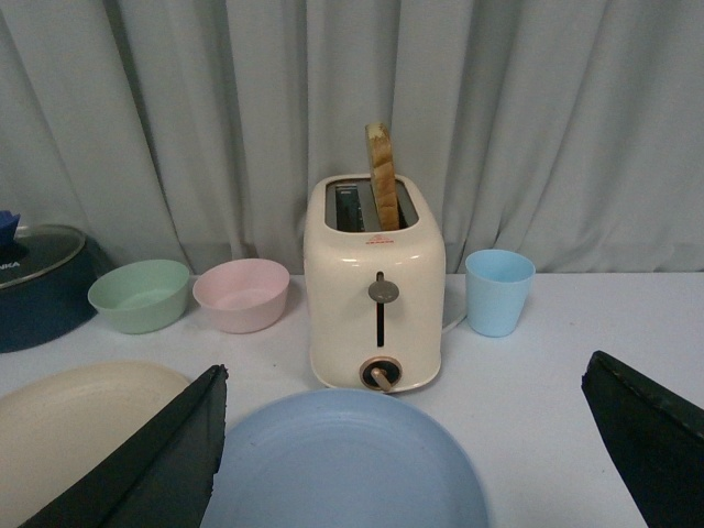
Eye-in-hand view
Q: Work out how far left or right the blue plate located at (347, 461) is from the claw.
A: Left by 1.3 cm
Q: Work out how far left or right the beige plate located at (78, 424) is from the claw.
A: Left by 26.3 cm
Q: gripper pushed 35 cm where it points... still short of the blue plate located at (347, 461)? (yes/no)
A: No
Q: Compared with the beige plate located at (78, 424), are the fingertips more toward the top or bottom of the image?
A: Top
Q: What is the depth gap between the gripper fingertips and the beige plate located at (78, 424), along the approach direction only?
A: 20.0 cm
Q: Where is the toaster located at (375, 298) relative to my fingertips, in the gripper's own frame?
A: Right by 1.0 cm; down by 12.3 cm; forward by 21.2 cm
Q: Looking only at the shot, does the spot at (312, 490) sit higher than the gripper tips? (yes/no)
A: No
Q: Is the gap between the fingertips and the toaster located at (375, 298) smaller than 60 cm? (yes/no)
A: Yes
